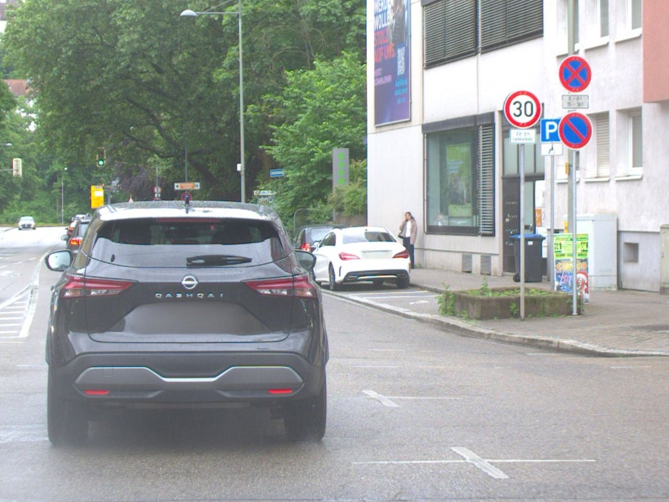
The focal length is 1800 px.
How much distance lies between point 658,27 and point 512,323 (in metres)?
11.0

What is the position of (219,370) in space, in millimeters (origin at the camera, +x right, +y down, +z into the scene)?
(-681, 702, 10582)

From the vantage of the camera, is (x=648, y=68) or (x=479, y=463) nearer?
(x=479, y=463)

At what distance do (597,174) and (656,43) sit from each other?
12.9 ft

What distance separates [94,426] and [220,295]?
1.18 meters

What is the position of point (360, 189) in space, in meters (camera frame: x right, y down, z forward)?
(0.84, -1.99, 59.06)

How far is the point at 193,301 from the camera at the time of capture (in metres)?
10.7

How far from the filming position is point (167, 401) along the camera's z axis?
10.7 metres

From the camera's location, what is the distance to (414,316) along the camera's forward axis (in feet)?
100

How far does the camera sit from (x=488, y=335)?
86.3 feet

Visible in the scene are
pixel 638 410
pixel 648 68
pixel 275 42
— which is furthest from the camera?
pixel 275 42

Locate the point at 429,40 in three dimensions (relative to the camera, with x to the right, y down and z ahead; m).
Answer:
(2.73, -5.99, 51.62)

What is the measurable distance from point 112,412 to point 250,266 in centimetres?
132

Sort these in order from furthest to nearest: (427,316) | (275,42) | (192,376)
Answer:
1. (275,42)
2. (427,316)
3. (192,376)

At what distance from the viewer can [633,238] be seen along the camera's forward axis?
36407 mm

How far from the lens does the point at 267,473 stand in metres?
10.4

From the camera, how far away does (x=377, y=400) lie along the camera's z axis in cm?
1447

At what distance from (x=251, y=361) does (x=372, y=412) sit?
10.7 feet

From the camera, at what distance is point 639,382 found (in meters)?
17.0

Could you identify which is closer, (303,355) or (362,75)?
(303,355)

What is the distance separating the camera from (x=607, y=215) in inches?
1425

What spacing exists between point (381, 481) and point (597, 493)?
1.19 m

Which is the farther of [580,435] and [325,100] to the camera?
[325,100]
